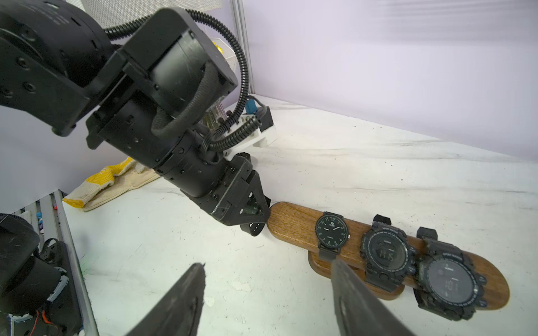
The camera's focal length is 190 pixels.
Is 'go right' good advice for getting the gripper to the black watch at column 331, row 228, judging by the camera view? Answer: yes
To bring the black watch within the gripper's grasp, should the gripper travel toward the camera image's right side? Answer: yes
